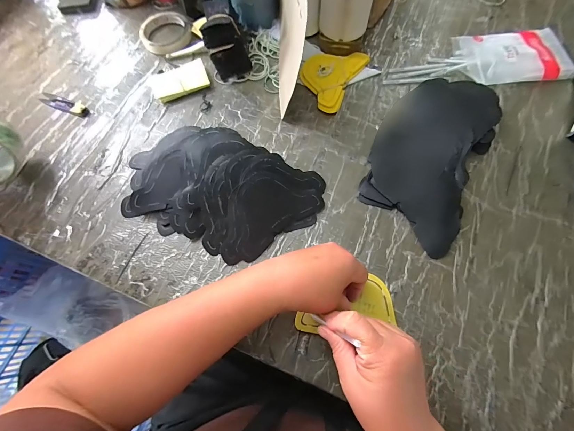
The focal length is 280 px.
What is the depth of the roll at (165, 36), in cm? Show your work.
Endpoints: (138, 34), (192, 34)
Physical size ≈ 10.1 cm
Apparent size = 192 - 138 = 54 px
Depth = focal length × physical size / apparent size = 280 × 10.1 / 54 = 52.4 cm
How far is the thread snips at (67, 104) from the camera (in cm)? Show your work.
Endpoints: (39, 98), (88, 114)
Physical size ≈ 8.9 cm
Apparent size = √((88 - 39)² + (114 - 98)²) = 52 px
Depth = focal length × physical size / apparent size = 280 × 8.9 / 52 = 47.9 cm
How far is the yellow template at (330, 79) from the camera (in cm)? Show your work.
Endpoints: (300, 67), (365, 67)
Physical size ≈ 11.2 cm
Apparent size = 365 - 300 = 65 px
Depth = focal length × physical size / apparent size = 280 × 11.2 / 65 = 48.2 cm
